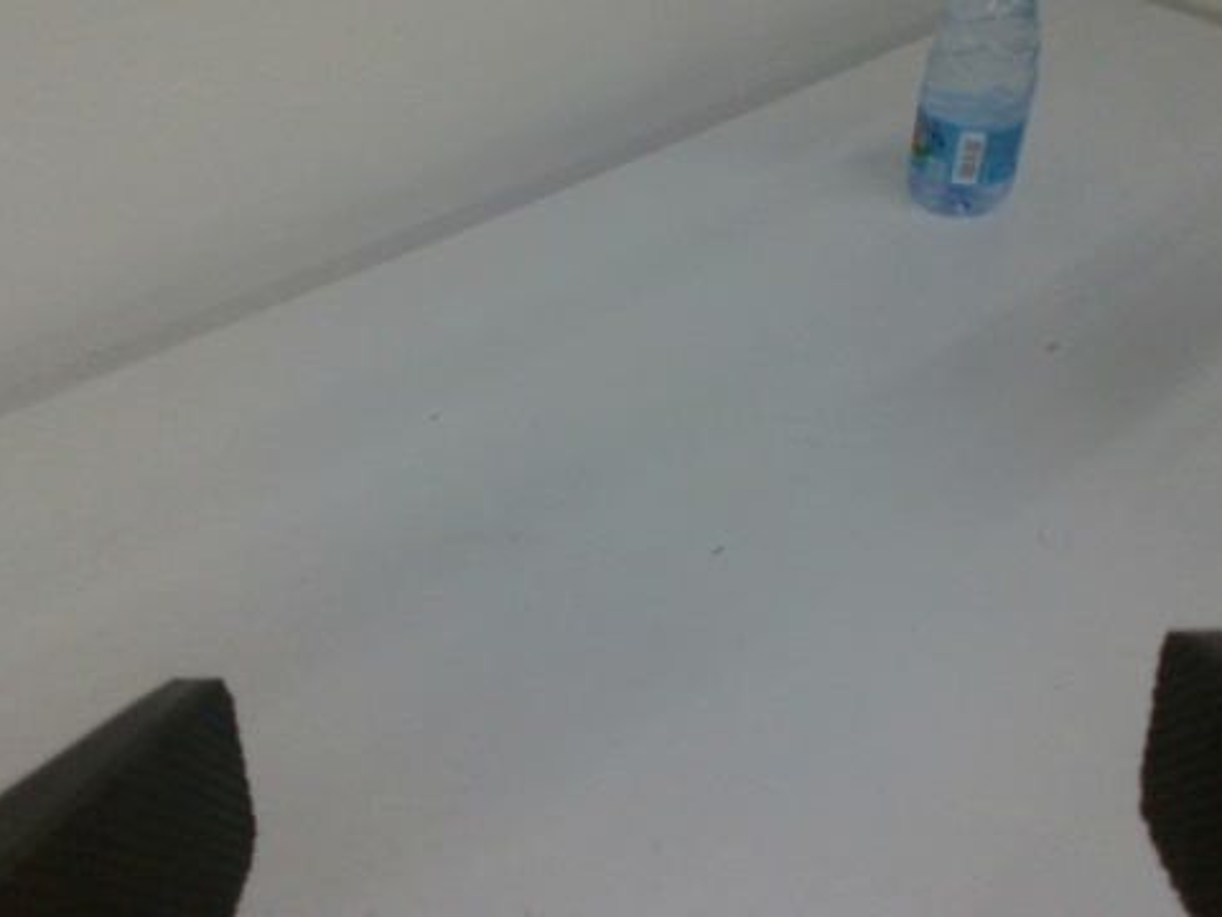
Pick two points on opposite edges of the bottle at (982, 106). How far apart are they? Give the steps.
Real span ≈ 6.4 cm
Edges: (921, 95), (1028, 115)
Span in pixels = √((1028 - 921)² + (115 - 95)²) = 109 px
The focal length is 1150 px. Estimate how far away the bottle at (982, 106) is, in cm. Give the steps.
Distance = focal length · real span / span in pixels = 1150 · 6.4 / 109 = 67.5 cm
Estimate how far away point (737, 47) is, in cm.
82.8
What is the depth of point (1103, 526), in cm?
53.0
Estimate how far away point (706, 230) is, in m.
0.703
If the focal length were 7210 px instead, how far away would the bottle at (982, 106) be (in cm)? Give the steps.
Distance = focal length · real span / span in pixels = 7210 · 6.4 / 109 = 423.3 cm
